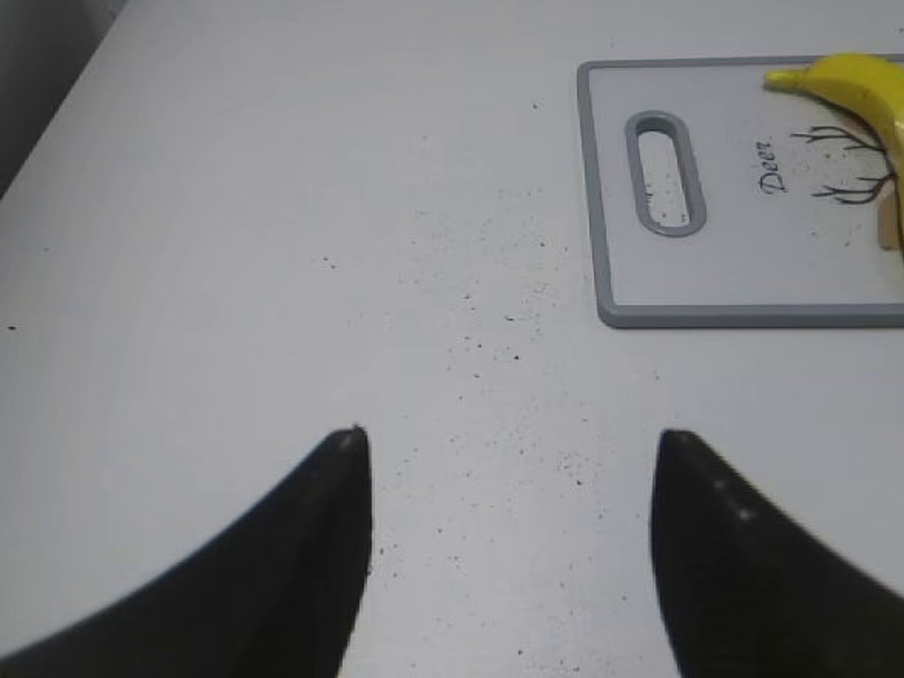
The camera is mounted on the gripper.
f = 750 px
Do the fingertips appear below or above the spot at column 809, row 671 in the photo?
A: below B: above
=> B
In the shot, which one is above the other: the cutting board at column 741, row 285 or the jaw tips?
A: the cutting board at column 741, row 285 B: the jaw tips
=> A
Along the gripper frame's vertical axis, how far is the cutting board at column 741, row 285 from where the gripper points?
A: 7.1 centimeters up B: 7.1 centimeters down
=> B
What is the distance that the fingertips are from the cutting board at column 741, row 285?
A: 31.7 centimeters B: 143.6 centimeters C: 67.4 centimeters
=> A
